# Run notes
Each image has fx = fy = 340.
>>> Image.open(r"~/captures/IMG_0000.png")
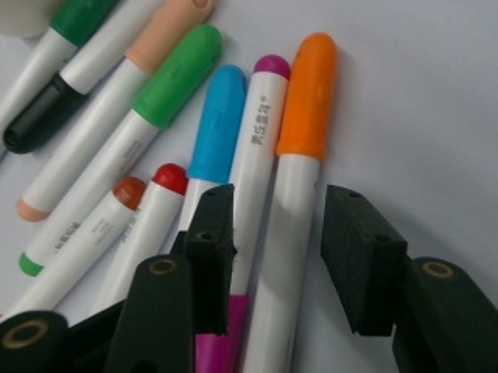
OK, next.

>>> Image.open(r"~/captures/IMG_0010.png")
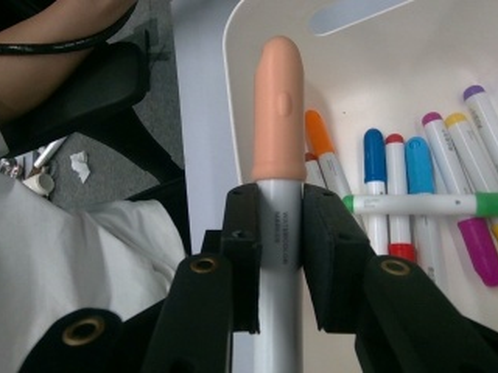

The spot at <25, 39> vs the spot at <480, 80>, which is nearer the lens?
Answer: Measured from the camera, the closer of the spot at <25, 39> and the spot at <480, 80> is the spot at <480, 80>.
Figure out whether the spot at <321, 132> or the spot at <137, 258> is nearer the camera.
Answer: Of the spot at <137, 258> and the spot at <321, 132>, the shallower in depth is the spot at <321, 132>.
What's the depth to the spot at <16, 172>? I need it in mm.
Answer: The spot at <16, 172> sits 1442 mm from the camera.
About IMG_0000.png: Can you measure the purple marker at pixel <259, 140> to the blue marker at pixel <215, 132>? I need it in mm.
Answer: As the crow flies, the purple marker at pixel <259, 140> to the blue marker at pixel <215, 132> is 17 mm.
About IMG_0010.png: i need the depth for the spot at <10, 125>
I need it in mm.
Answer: The spot at <10, 125> lies at roughly 427 mm from the camera.
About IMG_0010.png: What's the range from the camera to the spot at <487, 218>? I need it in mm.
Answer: Relative to the camera, the spot at <487, 218> sits at a depth of 238 mm.
